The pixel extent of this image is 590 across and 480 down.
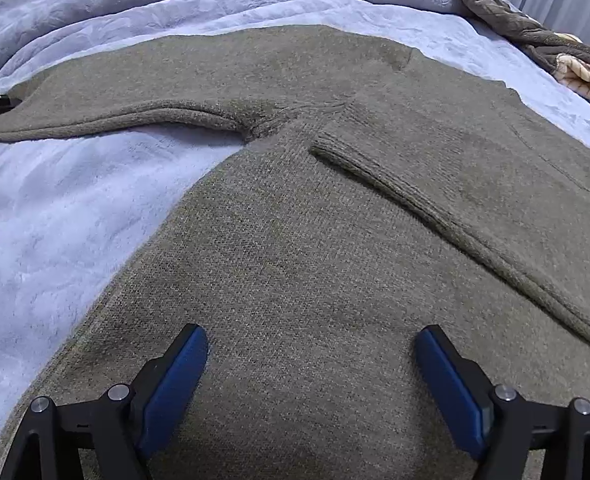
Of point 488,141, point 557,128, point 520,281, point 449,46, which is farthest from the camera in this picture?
point 449,46

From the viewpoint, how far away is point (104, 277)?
0.345ft

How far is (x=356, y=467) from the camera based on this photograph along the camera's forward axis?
0.076 meters

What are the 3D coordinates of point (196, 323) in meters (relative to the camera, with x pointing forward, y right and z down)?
(0.100, -0.034, 0.029)

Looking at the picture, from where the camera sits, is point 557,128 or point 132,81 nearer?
point 132,81

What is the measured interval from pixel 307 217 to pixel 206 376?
0.074m

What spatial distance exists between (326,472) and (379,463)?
0.058ft

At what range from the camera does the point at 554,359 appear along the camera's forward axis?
94 mm

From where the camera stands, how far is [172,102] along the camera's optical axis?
5.92 inches

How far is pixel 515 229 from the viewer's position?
132 millimetres

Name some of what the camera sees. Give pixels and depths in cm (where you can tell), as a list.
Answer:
- plush lilac blanket (45,227)
- olive knit sweater (319,257): 11.8 cm

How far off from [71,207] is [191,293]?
0.084 meters

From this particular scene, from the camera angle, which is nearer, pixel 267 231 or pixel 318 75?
pixel 267 231

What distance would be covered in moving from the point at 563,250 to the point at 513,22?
492mm

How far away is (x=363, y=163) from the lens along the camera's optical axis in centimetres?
14.4

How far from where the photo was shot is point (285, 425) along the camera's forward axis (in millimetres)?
84

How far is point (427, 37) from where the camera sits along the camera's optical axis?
271 millimetres

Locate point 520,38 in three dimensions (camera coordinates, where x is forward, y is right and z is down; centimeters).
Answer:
(34.4, 39.0, -36.4)
